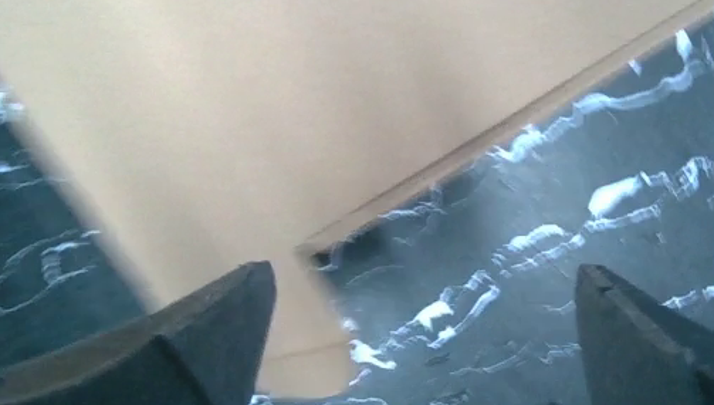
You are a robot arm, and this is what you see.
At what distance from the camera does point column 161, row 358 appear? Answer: 3.9 inches.
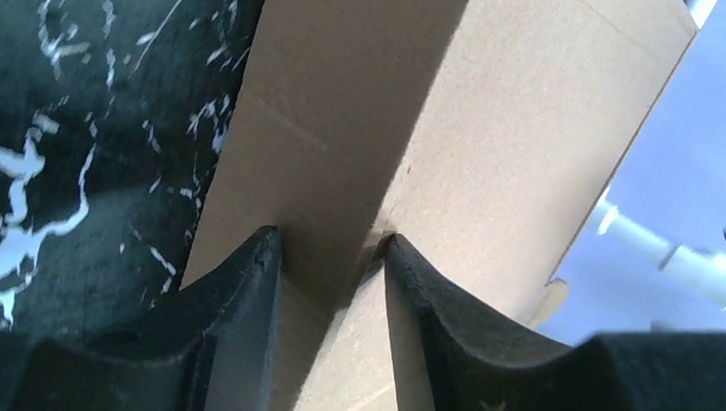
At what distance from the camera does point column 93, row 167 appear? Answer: 5.2 inches.
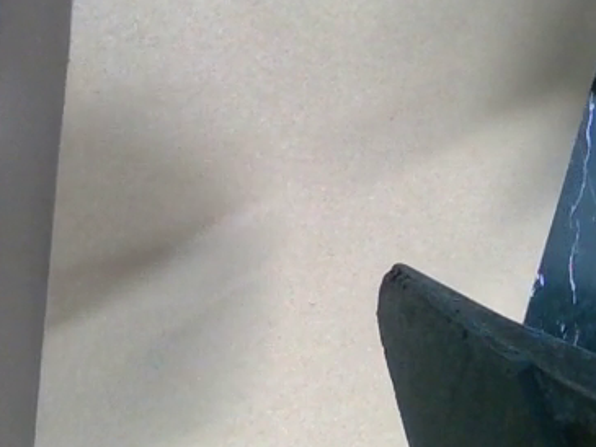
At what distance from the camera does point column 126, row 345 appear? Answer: 6.6 inches.
